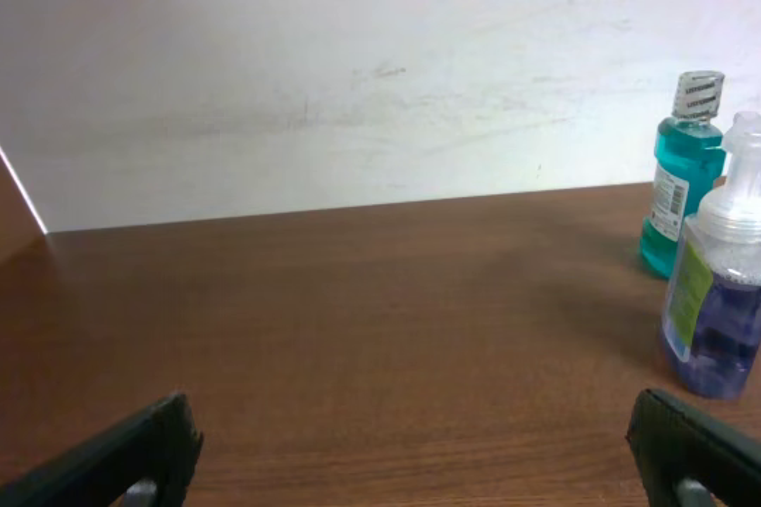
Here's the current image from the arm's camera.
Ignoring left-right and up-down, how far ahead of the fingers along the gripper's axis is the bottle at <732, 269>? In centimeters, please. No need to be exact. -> 16
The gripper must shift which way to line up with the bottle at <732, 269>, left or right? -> right
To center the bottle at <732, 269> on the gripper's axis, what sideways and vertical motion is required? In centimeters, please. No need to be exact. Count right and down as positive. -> (18, 5)
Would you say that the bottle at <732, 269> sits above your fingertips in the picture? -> yes
